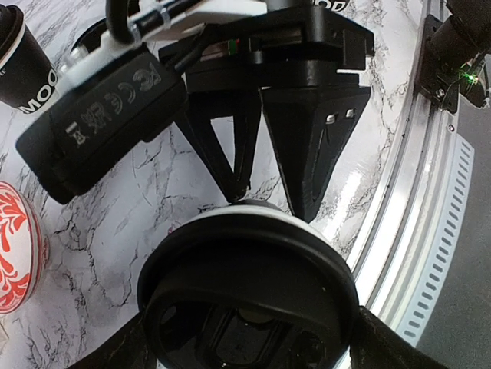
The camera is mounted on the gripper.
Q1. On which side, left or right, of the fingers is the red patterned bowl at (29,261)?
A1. Left.

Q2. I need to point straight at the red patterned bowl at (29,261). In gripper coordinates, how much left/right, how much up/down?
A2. Left 166 millimeters and down 20 millimeters.

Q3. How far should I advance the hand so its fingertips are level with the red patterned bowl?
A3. 42 millimeters.

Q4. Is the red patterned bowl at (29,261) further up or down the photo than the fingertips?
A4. Up.

